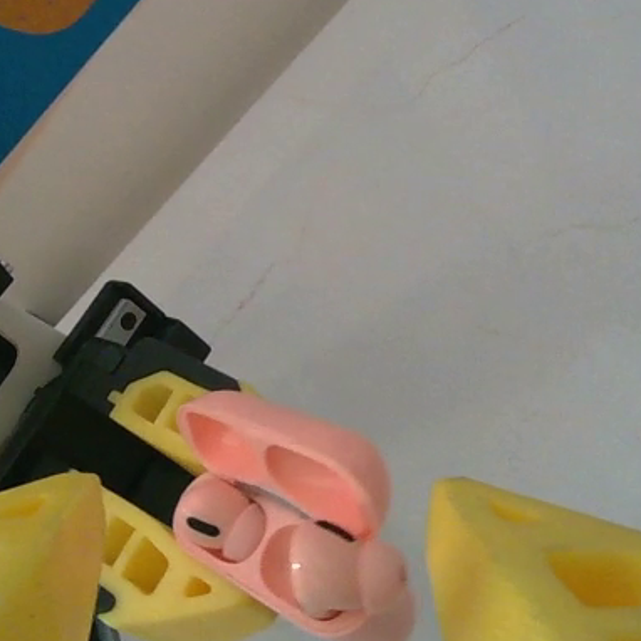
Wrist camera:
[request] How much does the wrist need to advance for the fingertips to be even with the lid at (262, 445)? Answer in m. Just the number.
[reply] 0.041
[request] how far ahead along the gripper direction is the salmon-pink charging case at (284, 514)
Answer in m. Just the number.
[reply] 0.037
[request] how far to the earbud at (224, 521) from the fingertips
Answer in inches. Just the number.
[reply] 2.3
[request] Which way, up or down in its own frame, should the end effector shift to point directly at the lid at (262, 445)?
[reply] down
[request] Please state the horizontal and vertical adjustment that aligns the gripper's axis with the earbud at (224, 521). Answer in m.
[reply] 0.009 to the left and 0.045 down
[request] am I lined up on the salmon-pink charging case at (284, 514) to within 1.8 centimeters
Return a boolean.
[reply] false
